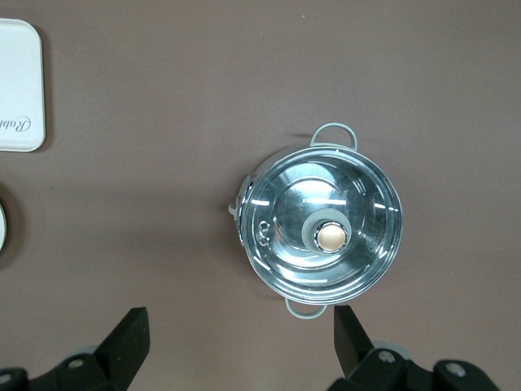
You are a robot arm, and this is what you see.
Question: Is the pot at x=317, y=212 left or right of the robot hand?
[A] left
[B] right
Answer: [B]

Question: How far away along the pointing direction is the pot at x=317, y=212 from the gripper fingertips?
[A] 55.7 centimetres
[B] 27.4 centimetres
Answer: [B]

